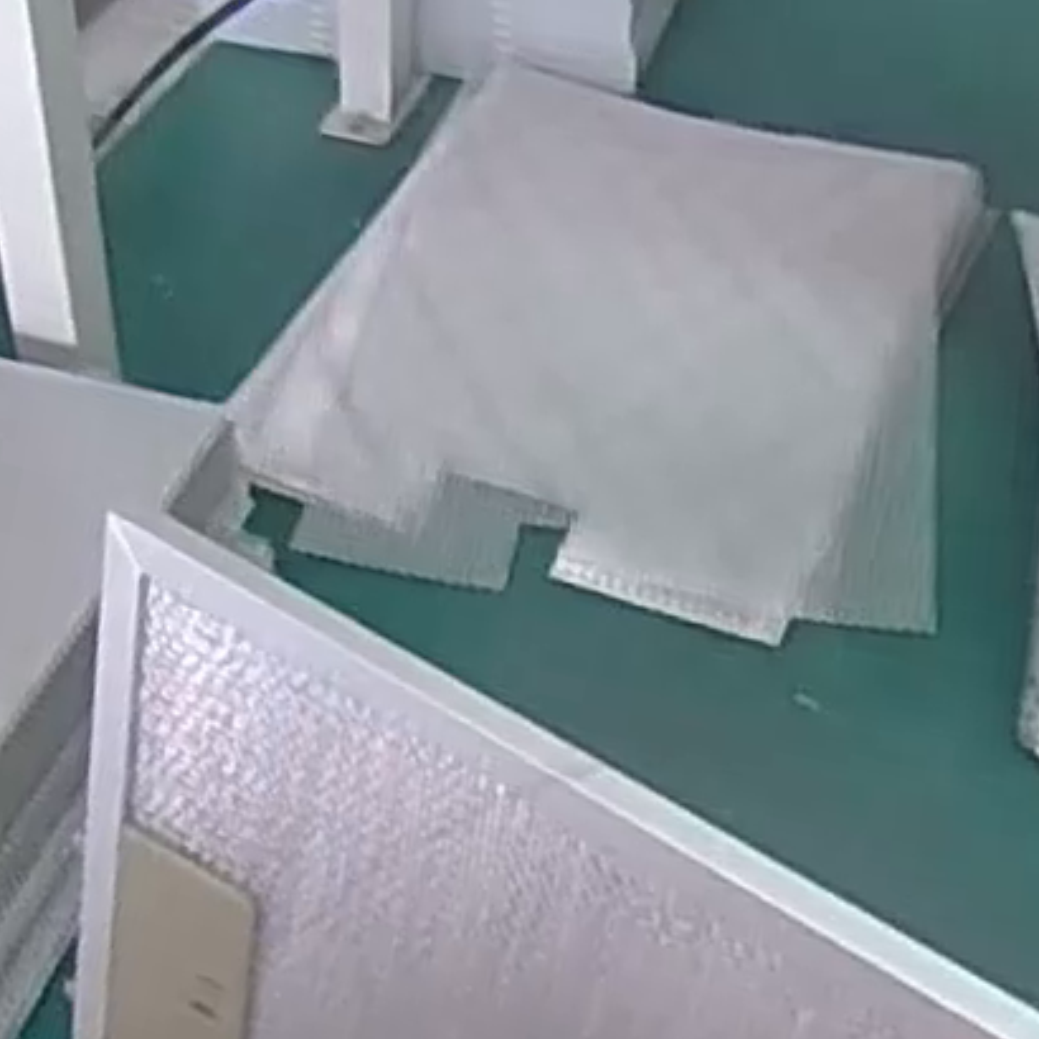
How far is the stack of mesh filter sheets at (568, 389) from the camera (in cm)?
82.0
